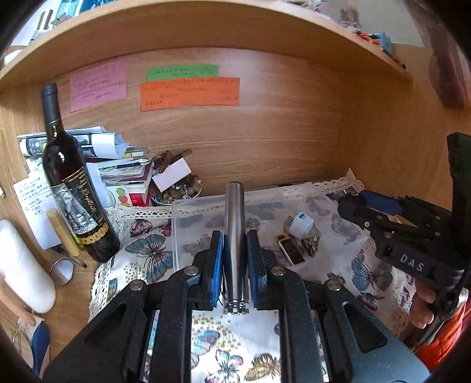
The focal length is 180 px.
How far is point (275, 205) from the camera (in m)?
0.384
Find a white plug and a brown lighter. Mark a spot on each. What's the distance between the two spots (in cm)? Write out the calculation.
White plug: at (302, 224), depth ~ 28.5 cm
Brown lighter: at (289, 249), depth ~ 26.9 cm
Gap across the image ~ 4.5 cm
Depth gap = 28.5 - 26.9 = 1.6 cm
Straight-line distance = sqrt(gap across the image**2 + depth gap**2) = sqrt(4.5**2 + 1.6**2) = 4.8 cm
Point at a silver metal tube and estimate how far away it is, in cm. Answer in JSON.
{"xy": [234, 223], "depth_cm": 12.8}
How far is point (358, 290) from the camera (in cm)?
20.0
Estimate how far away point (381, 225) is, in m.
0.106
